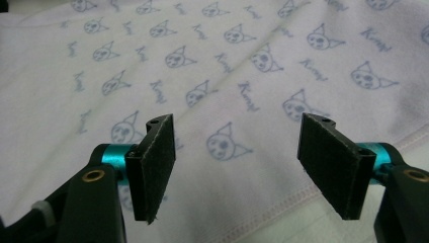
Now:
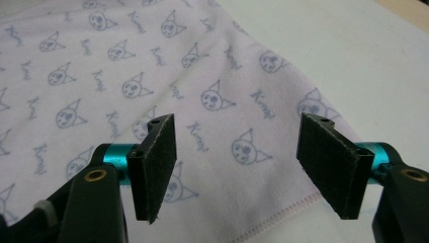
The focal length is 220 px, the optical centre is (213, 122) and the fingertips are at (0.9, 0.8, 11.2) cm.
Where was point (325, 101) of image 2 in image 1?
out of view
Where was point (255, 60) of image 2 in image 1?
[362, 2]
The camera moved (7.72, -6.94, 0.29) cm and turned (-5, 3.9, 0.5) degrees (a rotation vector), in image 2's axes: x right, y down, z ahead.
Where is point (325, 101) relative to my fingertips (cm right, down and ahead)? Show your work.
Match in image 1: out of view, so can't triangulate
Estimated depth: about 16.3 cm
Right of the camera = (x - centre x) * depth / focal length = (325 - 213) * 16.3 / 220 = 8.3 cm
Down from the camera = (y - centre y) * depth / focal length = (101 - 122) * 16.3 / 220 = -1.6 cm
From the fingertips = (right, down, depth) - fingertips = (8.3, -1.6, 16.3) - (0.9, 0.8, 11.2) = (7.4, -2.4, 5.1) cm
Between the fingers? no
